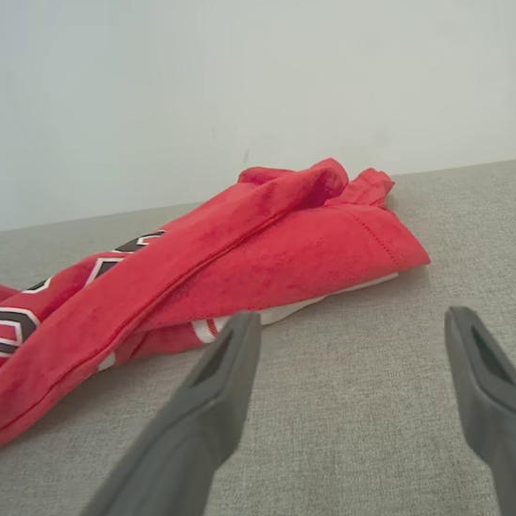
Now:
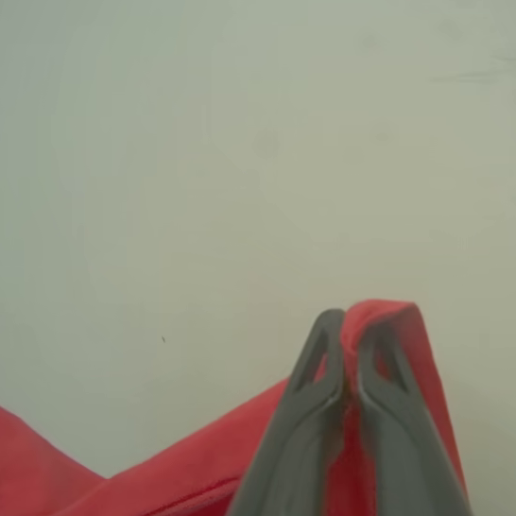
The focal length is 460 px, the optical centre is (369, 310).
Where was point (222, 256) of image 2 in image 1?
out of view
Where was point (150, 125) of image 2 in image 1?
out of view
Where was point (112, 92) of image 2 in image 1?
out of view
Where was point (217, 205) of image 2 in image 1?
out of view
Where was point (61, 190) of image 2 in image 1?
out of view
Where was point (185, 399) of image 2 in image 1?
[43, 54]
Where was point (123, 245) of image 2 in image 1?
out of view
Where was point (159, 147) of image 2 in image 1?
out of view
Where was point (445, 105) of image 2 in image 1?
out of view
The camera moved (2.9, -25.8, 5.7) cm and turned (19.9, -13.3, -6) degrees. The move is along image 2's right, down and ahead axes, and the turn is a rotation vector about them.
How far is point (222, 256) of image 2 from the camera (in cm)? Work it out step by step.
Match in image 1: out of view, so can't triangulate
Depth by eye ~ 56.8 cm
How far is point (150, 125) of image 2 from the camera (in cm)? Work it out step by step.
Match in image 1: out of view, so can't triangulate
Depth by eye ~ 52.7 cm
